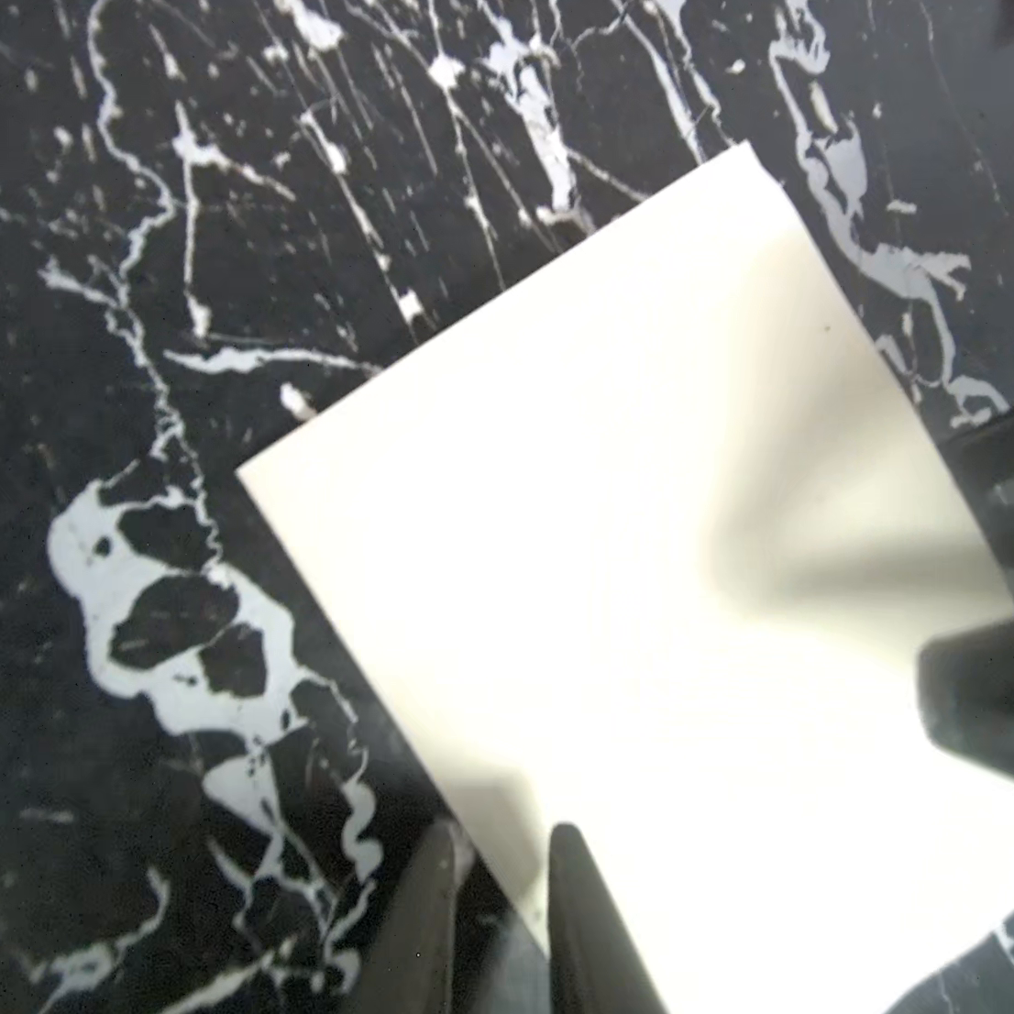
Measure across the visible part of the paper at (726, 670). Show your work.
Actual span ≈ 15.3 cm
Edges: (490, 303), (922, 976)
Span in pixels = √((922 - 490)² + (976 - 303)²) = 800 px
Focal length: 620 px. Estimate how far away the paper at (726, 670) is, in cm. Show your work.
Depth = focal length × actual span / span in pixels = 620 × 15.3 / 800 = 11.9 cm
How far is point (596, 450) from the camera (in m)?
0.112
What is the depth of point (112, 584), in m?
0.087
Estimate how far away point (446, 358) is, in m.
0.106
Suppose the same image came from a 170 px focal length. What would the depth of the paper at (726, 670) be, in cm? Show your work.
Depth = focal length × actual span / span in pixels = 170 × 15.3 / 800 = 3.3 cm
